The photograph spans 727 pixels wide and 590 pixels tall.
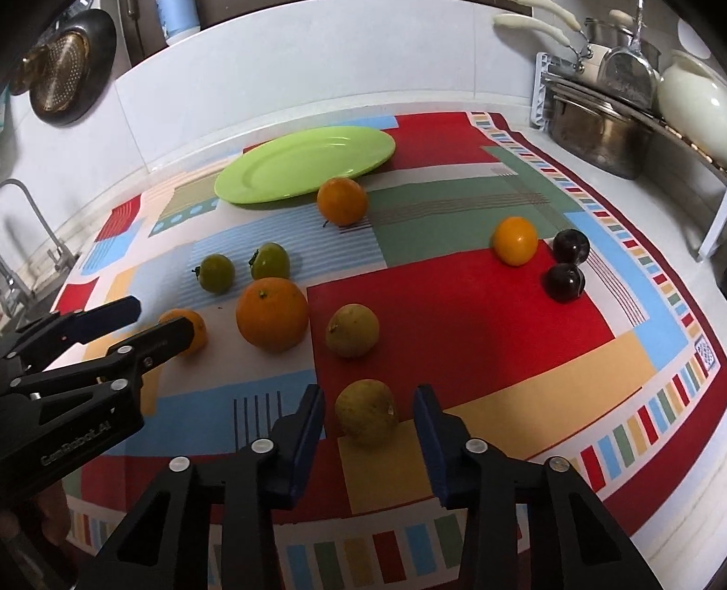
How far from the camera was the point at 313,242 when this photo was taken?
21.7cm

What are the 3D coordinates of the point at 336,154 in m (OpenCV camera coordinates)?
(-0.034, -0.174, 0.324)

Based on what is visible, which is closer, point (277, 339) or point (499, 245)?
point (277, 339)

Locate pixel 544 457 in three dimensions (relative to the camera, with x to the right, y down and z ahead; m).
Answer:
(0.085, 0.074, 0.098)

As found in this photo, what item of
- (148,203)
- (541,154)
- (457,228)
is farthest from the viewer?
(148,203)

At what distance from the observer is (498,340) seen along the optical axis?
14.4 centimetres

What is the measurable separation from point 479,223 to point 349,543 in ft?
0.747

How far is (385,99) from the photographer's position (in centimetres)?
38.0

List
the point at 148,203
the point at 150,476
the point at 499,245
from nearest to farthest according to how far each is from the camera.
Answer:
the point at 150,476 < the point at 499,245 < the point at 148,203

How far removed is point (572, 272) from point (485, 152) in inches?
9.76

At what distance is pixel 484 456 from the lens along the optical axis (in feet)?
0.217

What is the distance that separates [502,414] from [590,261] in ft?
0.509

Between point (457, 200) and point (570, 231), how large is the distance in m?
0.104

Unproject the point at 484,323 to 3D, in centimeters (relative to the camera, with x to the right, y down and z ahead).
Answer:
(6.9, 1.6, 15.3)

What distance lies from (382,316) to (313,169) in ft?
0.714

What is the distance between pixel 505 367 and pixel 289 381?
0.113m

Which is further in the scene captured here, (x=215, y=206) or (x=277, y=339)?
(x=215, y=206)

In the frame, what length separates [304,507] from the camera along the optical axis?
0.099m

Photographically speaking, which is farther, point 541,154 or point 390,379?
point 541,154

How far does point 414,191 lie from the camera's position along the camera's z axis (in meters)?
0.252

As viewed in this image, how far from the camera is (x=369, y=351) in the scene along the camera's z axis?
0.492 feet

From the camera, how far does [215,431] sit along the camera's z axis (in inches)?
4.94

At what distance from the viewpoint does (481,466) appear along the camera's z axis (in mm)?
62
